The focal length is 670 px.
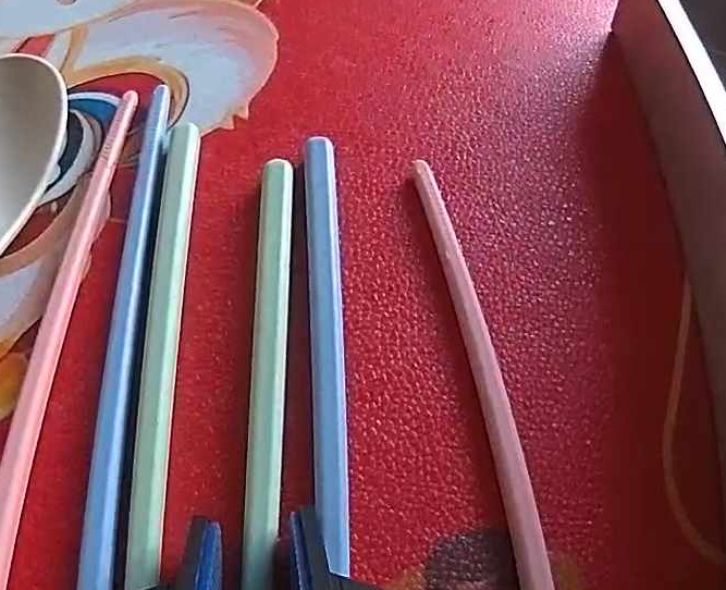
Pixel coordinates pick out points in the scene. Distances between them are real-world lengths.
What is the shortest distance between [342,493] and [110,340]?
0.06 meters

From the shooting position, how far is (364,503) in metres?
0.13

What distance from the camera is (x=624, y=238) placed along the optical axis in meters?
0.17

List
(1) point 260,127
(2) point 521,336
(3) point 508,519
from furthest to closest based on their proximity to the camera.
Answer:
(1) point 260,127 > (2) point 521,336 > (3) point 508,519

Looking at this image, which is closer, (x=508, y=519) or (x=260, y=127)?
(x=508, y=519)

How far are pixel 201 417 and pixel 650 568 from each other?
0.328ft

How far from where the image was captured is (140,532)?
0.12 meters

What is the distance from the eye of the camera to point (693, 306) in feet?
0.52

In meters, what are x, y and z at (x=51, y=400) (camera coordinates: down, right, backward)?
(0.022, -0.068, -0.135)

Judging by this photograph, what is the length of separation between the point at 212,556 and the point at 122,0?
0.20 metres

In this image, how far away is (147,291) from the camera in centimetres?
14.9

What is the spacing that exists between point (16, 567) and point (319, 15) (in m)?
0.18

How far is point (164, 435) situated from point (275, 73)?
115 mm

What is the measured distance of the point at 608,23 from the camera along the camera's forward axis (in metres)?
0.22

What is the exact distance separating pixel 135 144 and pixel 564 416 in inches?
5.13

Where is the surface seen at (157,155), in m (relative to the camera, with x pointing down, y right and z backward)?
(-0.038, -0.052, -0.168)

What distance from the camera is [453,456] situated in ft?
0.44

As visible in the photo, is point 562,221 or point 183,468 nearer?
point 183,468

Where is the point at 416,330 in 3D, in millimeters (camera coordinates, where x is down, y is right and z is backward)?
(8, 12, -148)

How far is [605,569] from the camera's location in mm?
122

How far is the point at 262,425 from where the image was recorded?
13.2 centimetres

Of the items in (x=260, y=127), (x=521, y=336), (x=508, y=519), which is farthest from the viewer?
(x=260, y=127)

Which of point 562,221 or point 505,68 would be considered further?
point 505,68
